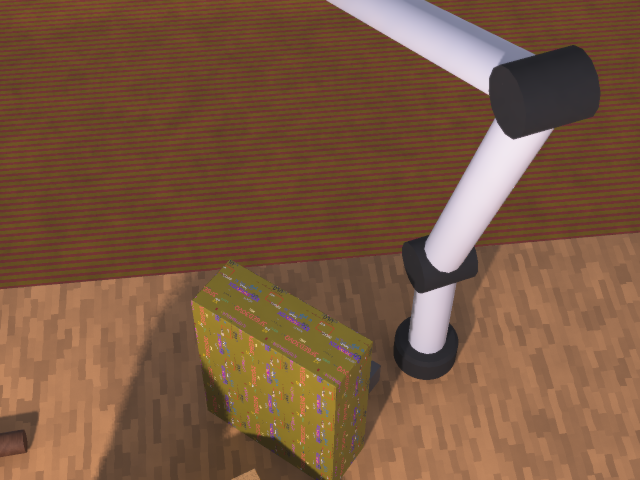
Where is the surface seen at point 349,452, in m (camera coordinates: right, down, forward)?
(0.030, 0.219, 1.082)

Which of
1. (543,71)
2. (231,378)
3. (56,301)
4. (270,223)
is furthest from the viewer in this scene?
(270,223)

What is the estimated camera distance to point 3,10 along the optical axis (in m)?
2.871

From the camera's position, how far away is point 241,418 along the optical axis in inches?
43.66

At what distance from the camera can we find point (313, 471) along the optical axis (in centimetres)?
108.9

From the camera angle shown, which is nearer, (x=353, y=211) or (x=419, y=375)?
(x=419, y=375)

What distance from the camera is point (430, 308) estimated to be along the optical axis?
1091mm

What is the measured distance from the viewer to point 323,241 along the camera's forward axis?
7.823ft

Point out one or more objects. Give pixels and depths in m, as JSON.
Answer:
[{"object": "box", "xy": [283, 371], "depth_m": 0.971}]

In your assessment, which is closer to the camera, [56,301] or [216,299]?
[216,299]

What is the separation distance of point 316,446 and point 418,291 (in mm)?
185

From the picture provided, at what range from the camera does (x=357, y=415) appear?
1.039 meters

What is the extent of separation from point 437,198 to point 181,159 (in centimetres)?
62.1

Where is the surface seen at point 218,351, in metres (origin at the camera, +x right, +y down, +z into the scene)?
(-0.099, 0.109, 1.027)

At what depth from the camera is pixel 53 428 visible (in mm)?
1137

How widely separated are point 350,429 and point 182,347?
0.255 metres

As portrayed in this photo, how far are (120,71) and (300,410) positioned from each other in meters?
1.887

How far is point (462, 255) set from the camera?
994mm
